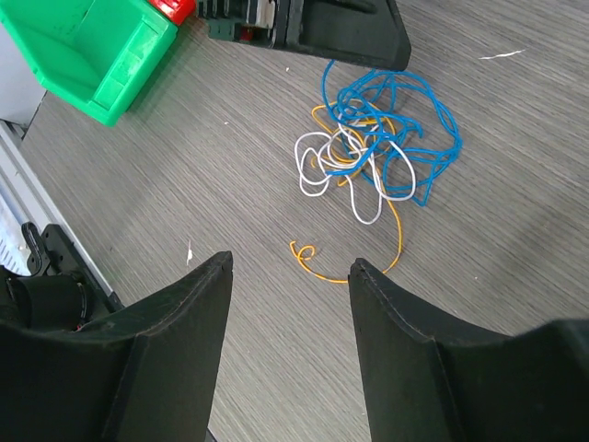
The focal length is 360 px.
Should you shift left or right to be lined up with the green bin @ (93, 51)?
Left

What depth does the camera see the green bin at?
415 mm

